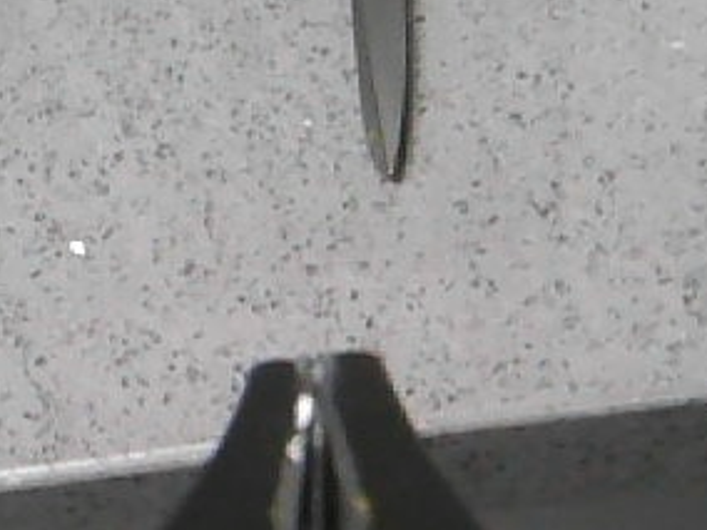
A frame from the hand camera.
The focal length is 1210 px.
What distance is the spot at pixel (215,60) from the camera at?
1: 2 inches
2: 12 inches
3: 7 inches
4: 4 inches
2
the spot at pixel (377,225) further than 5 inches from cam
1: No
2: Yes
2
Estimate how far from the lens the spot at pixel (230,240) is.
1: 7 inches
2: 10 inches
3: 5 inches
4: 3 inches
2
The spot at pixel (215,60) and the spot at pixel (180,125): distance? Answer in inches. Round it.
1 inch
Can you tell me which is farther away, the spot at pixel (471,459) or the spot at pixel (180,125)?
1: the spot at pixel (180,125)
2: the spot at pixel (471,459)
1
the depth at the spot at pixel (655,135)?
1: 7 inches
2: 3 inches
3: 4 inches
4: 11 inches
4
